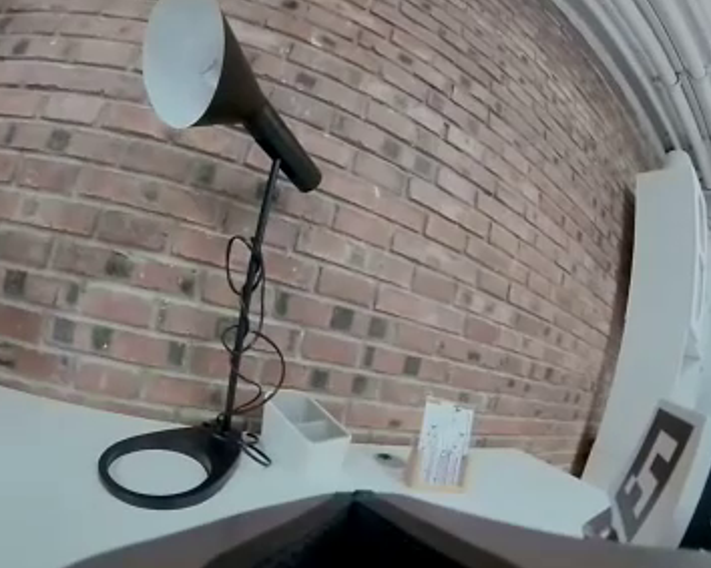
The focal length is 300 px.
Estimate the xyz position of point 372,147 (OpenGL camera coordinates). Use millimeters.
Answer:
(33, 268, -586)

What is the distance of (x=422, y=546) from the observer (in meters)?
0.06

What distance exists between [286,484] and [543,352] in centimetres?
83.2

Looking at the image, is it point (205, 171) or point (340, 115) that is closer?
point (205, 171)

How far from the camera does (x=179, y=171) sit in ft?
1.45

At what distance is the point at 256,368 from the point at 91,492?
1.011 ft

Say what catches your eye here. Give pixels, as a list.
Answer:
- desk lamp [207, 61]
- brick wall [25, 215]

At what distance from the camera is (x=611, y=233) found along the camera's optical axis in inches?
41.42

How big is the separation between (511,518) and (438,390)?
329mm

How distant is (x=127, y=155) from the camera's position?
1.330 feet

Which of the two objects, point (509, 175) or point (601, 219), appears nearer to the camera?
point (509, 175)

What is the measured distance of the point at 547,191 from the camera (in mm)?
835

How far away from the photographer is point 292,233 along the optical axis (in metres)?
0.52

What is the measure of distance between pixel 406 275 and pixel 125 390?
0.55m

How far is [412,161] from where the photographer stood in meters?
0.62

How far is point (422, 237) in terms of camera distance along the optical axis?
24.76 inches

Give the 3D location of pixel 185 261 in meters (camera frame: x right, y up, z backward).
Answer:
(-0.263, 0.042, -0.441)
